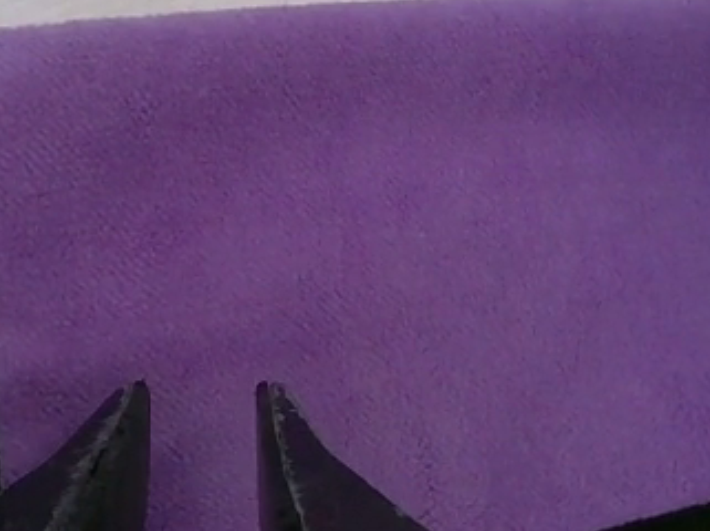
1. Measure how far the spot at pixel (567, 78) and the spot at pixel (335, 23) are from each other. (in centimeters) Leave out the unit.
6.7
2. From where the camera stands, is the spot at pixel (514, 182) or the spot at pixel (12, 116) closer?
spot at pixel (12, 116)
3. The spot at pixel (335, 23) is how far from the camera, in centimeters? Leave out the unit.
20.0
4. what is distance of the spot at pixel (133, 337) to the camera
(in centimeters) Leave out the unit.
17.7
5. The spot at pixel (618, 111) is how far from the camera, in centimeters? Leave out the unit.
23.9
